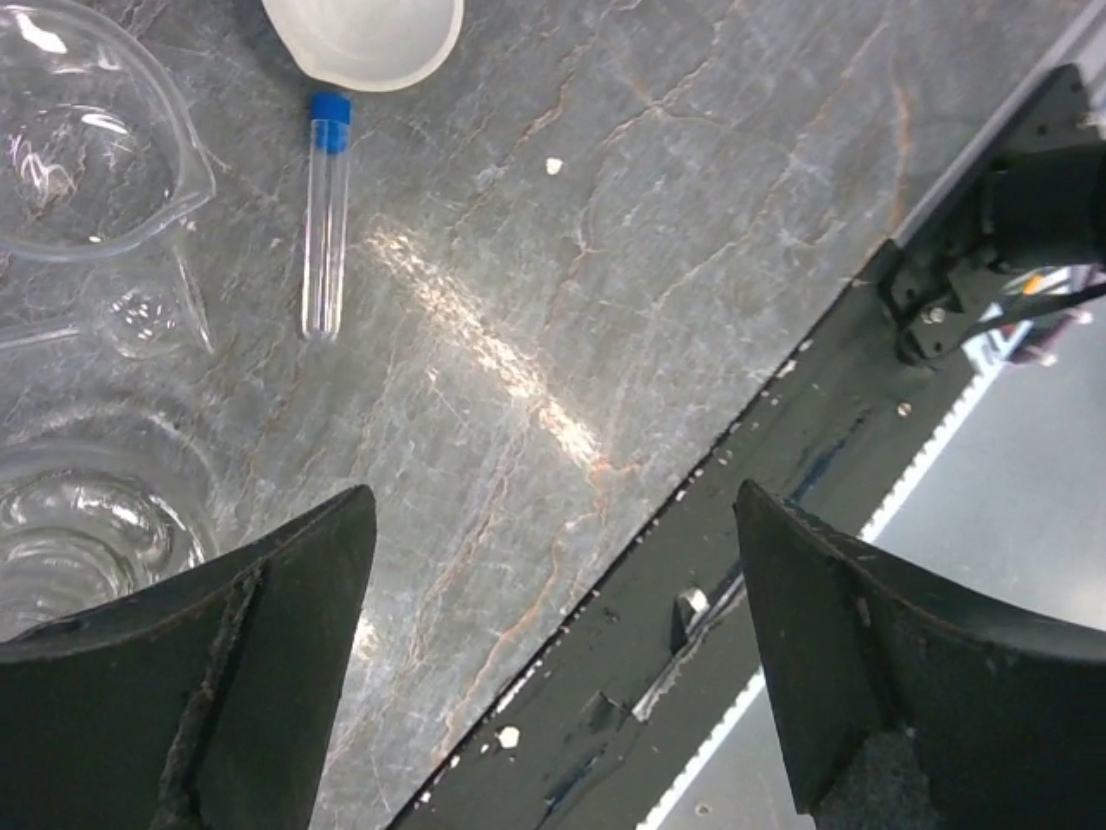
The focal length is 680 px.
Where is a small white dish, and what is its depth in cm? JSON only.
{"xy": [355, 44], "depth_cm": 22.3}
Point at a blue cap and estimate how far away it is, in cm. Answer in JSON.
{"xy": [332, 108], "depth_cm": 22.7}
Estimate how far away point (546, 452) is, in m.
0.295
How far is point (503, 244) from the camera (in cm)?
27.2
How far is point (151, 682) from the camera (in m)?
0.069
